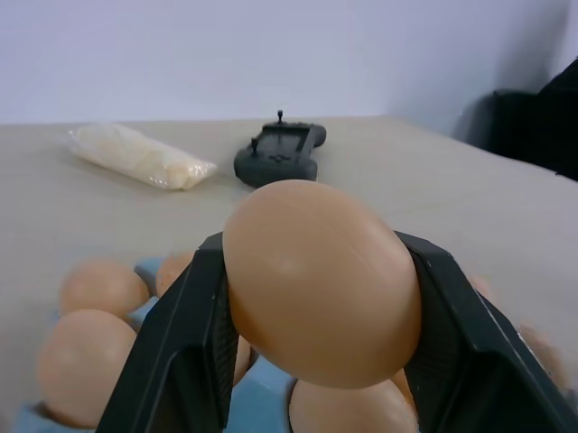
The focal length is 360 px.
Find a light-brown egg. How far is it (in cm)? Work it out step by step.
Pixel: (107, 286)
Edge pixels: (62, 286), (147, 290)
Apparent size = √((147 − 62)² + (290 − 286)²) = 85 px
True size ≈ 4.0 cm
Depth = focal length × true size / apparent size = 360 × 4.0 / 85 = 16.9 cm
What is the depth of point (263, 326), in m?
0.071
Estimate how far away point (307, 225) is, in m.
0.072
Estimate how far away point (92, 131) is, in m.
0.393
